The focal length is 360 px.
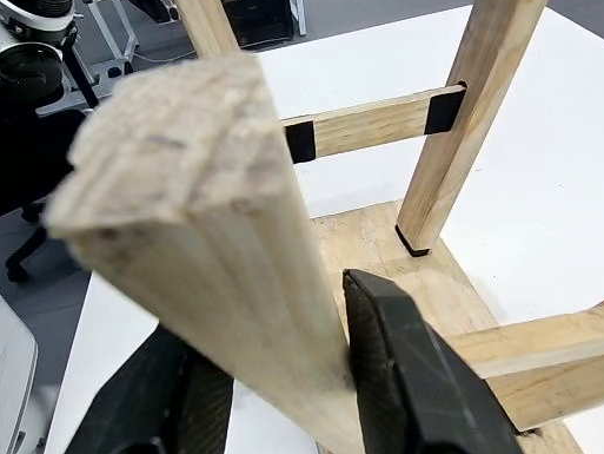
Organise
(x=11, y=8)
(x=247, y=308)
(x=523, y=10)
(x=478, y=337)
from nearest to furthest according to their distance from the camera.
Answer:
(x=247, y=308), (x=478, y=337), (x=523, y=10), (x=11, y=8)

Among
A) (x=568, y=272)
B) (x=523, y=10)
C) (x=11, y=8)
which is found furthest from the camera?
(x=11, y=8)

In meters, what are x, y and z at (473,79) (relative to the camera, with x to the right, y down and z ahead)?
(0.091, -0.078, 0.201)

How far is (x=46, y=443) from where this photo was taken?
25.2 centimetres

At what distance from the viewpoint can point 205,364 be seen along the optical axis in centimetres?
6.6

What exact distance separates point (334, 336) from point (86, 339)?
31.4 centimetres

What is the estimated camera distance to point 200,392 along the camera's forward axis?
63 millimetres

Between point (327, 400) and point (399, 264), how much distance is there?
21.8cm

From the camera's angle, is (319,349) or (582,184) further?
(582,184)

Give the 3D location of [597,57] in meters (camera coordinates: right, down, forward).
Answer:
(0.355, -0.202, 0.454)

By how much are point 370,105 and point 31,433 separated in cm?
32.2

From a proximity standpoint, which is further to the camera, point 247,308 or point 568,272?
point 568,272

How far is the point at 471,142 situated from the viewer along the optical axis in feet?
0.705

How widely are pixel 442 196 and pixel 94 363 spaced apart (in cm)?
30.3

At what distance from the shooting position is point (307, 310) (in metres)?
0.061

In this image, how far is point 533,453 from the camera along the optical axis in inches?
7.66

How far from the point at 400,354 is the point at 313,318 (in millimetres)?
16

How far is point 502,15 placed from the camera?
17.8cm

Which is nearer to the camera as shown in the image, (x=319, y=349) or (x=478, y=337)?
(x=319, y=349)

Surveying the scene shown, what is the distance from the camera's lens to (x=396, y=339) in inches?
2.48

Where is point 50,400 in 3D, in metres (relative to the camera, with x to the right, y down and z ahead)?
(-0.201, 0.138, 0.270)

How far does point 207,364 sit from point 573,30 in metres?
0.647

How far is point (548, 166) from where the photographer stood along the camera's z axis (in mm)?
348
